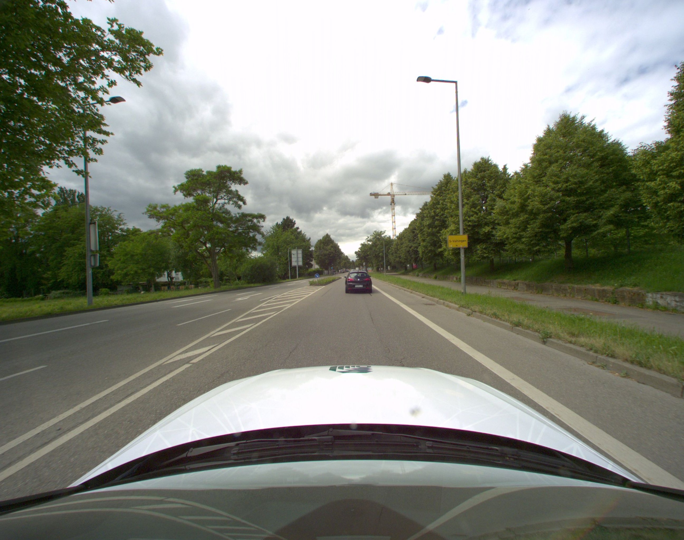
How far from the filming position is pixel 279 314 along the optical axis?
861cm

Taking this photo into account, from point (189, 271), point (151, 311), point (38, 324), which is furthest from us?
point (189, 271)

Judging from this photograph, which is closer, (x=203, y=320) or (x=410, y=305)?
(x=203, y=320)

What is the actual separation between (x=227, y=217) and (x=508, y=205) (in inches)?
911

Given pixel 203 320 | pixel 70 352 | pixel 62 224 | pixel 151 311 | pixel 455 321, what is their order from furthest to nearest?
pixel 62 224 > pixel 151 311 > pixel 203 320 > pixel 455 321 > pixel 70 352

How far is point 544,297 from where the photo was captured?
42.6 feet

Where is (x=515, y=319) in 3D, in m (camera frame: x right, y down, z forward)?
(4.01, 1.19, 6.08)

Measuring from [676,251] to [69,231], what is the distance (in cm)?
9818

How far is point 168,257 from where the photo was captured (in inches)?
2181

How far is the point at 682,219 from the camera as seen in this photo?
24.6 feet

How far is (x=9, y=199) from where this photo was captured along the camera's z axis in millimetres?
10912

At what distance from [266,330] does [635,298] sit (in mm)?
14446

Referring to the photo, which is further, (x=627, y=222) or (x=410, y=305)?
(x=627, y=222)

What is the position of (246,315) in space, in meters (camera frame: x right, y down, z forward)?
(-3.44, 1.58, 8.72)

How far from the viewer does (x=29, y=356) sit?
491 centimetres

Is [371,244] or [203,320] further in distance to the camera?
[371,244]

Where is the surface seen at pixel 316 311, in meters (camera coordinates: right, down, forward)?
(-1.11, 1.53, 9.16)

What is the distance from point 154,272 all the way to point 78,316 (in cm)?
5209

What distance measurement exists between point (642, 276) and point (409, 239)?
32505mm

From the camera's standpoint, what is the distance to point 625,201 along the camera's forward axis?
42.4 ft

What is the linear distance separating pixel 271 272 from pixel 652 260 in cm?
3399

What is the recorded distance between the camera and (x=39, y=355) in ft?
16.1

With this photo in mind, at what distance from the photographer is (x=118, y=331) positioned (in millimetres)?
6819
